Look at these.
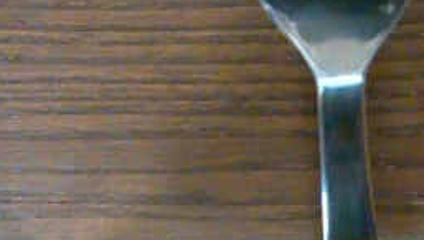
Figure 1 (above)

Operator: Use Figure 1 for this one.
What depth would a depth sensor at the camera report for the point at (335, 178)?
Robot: about 0.090 m
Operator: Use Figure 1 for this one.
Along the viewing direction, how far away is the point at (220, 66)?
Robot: about 0.092 m
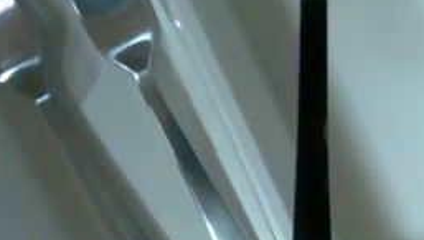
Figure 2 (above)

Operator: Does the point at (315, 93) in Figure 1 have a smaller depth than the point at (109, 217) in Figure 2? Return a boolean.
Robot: true
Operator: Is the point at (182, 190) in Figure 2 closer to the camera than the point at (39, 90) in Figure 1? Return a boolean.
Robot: false
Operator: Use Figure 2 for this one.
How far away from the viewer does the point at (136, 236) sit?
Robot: about 0.234 m
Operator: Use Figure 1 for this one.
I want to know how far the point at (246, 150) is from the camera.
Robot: about 0.094 m
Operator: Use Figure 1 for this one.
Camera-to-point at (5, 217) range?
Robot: about 0.102 m
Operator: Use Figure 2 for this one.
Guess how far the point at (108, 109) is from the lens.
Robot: about 0.231 m
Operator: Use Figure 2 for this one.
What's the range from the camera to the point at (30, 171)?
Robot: about 0.235 m
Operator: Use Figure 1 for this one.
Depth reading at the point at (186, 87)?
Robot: about 0.094 m
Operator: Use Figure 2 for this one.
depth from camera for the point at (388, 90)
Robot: about 0.220 m
